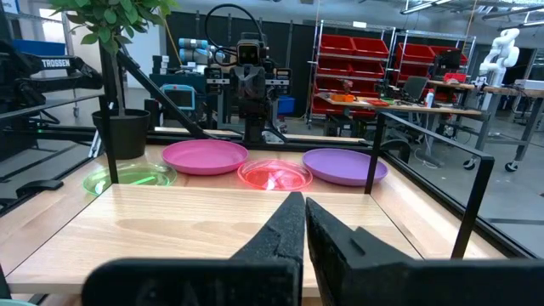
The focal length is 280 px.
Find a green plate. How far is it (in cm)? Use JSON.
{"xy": [142, 173], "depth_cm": 53.5}
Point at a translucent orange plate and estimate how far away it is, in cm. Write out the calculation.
Position in the image: (269, 174)
Edges: (239, 175), (312, 175)
Span in pixels = 312 - 239 = 73 px
Physical span ~ 15.2 cm
Depth = focal length * physical span / span in pixels = 280 * 15.2 / 73 = 58.3 cm
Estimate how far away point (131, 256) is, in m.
0.27
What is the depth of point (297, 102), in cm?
412.9
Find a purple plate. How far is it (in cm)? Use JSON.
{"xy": [338, 165], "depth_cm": 65.2}
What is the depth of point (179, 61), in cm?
263.3
